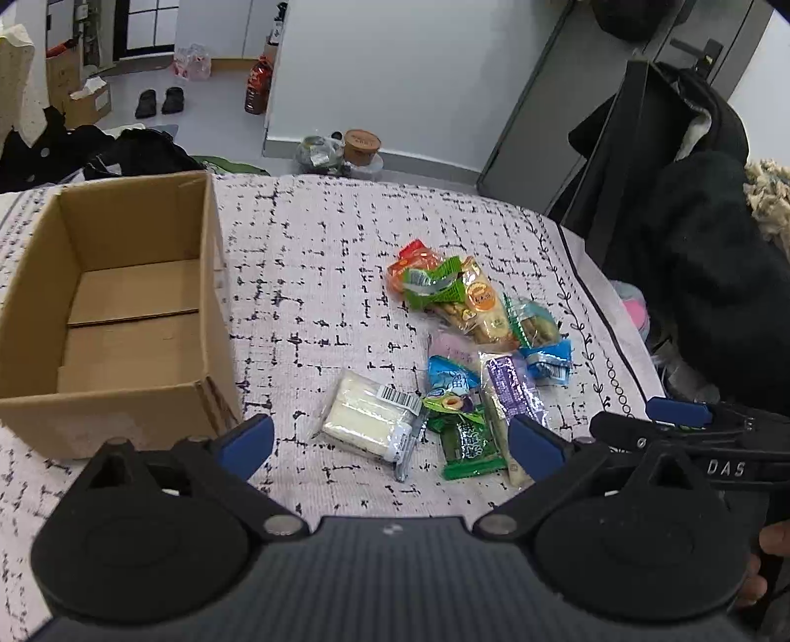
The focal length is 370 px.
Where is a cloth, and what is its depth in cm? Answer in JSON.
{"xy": [320, 238], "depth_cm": 38.3}
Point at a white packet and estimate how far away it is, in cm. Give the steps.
Pixel: (365, 420)
Opposite edges: (362, 452), (386, 384)
Size in the image = sqrt((386 - 362)**2 + (452 - 384)**2) = 72 px
Actual size ~ 5.3 cm
Depth = focal length * actual size / size in the image = 370 * 5.3 / 72 = 27.2 cm
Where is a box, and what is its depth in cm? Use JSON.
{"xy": [123, 306], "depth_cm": 26.7}
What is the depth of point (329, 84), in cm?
110.0
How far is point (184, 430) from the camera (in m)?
0.187
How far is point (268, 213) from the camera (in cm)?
38.7
